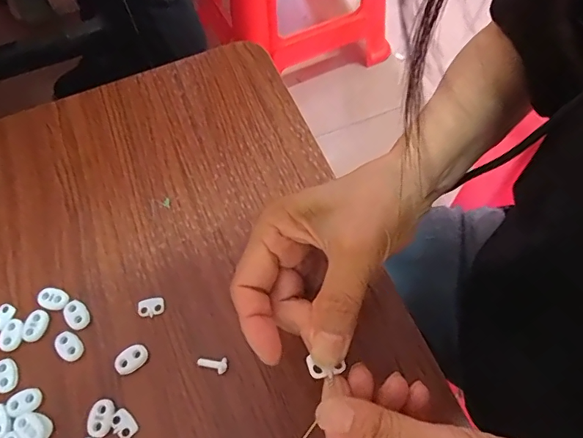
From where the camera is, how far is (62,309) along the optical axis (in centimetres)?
33.1

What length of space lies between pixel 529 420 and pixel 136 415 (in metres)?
0.284

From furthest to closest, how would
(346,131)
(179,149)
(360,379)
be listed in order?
(346,131) → (179,149) → (360,379)

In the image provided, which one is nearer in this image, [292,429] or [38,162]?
[292,429]

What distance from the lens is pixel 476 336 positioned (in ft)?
1.315

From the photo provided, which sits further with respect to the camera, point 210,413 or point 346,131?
point 346,131

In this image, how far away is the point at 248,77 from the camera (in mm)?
432

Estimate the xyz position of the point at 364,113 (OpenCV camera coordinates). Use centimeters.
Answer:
(18.4, -26.9, 117.4)

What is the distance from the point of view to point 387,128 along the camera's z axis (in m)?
1.099

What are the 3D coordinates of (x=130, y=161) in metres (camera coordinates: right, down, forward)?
(-0.140, -0.050, 0.395)

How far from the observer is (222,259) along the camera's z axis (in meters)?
0.348

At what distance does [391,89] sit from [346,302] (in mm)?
1030

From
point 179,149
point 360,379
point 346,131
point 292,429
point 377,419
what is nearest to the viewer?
point 377,419

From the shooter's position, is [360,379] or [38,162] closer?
[360,379]

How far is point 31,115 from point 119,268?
0.599ft

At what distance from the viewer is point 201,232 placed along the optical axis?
1.187 feet

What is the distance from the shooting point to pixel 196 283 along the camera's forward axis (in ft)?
1.109

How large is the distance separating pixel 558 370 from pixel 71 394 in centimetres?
35.6

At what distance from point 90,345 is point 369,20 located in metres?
0.924

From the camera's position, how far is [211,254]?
350 millimetres

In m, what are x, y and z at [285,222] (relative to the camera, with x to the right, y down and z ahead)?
(-0.003, 0.002, 0.243)

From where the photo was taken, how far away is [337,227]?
23.0 cm

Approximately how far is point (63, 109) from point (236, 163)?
0.171 metres
